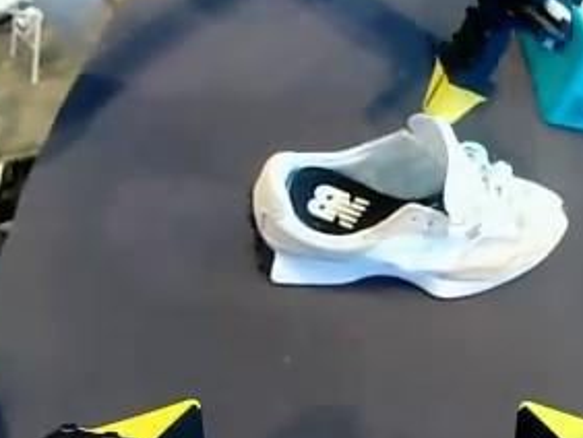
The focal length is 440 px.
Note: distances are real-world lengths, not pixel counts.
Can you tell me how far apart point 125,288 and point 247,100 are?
25.5cm

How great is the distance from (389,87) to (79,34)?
75.2 cm

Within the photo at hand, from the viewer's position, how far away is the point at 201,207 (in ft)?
1.459

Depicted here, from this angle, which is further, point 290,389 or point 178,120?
point 178,120

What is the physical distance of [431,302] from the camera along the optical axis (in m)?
0.377

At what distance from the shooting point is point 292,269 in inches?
14.94

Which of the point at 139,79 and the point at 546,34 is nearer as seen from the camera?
the point at 546,34

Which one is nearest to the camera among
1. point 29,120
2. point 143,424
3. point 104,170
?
point 143,424

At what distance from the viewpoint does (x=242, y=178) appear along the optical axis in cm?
45.6

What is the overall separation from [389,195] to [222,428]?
0.832ft

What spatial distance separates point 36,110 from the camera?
5.440 ft

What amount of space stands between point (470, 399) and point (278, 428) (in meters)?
0.169

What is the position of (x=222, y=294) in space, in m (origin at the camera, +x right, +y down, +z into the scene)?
(-0.066, 0.069, 0.400)

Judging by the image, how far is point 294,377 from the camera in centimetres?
35.8

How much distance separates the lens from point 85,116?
1.728 feet

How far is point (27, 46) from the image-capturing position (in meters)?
1.908

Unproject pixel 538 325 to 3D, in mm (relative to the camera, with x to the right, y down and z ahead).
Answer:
(231, 99, 354)

